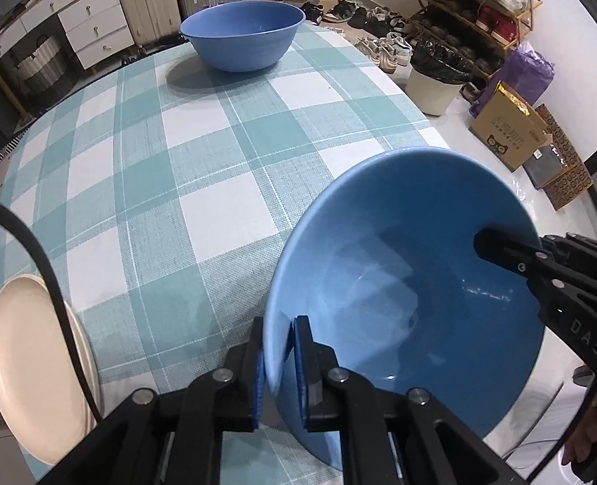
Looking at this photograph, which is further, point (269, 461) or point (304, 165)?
point (304, 165)

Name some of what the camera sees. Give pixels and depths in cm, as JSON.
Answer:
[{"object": "checked tablecloth", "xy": [181, 165], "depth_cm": 24.8}]

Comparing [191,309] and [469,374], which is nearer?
[469,374]

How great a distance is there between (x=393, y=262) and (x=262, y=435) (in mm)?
169

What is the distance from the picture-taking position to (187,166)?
248mm

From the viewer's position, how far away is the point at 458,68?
76.6 centimetres

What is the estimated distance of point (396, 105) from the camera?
0.310 metres

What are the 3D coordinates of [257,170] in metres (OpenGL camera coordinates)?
(-0.040, 0.071, -0.251)

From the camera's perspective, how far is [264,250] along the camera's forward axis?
0.223 meters

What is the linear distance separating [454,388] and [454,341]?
3.5cm

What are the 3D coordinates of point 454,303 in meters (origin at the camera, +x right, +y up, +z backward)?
(0.115, -0.043, -0.164)

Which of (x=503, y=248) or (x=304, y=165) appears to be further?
(x=304, y=165)

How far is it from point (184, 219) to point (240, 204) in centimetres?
5.4

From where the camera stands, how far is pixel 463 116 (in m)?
1.012

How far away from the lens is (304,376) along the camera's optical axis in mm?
74

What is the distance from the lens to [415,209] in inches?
5.85

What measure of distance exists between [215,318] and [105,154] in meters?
0.252

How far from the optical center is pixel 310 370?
3.03 inches
